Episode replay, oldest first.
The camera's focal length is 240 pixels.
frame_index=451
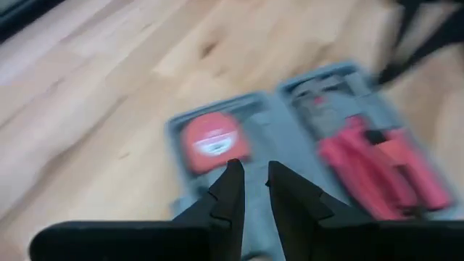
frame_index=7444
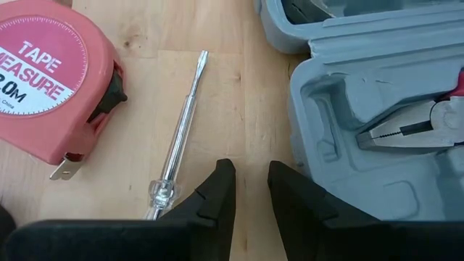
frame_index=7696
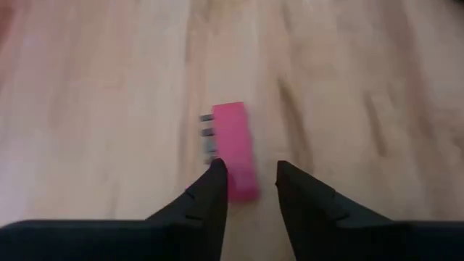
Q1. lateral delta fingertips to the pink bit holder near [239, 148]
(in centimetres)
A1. Left 0.7 centimetres.

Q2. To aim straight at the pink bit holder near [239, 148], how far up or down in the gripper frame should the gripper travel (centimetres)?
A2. Up 0.7 centimetres.

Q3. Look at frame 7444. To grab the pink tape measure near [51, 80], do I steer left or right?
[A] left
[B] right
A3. [A] left

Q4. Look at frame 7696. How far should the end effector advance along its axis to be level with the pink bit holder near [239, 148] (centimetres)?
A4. 1.5 centimetres.

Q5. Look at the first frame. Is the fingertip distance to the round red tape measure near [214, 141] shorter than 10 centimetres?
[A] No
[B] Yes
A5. [A] No

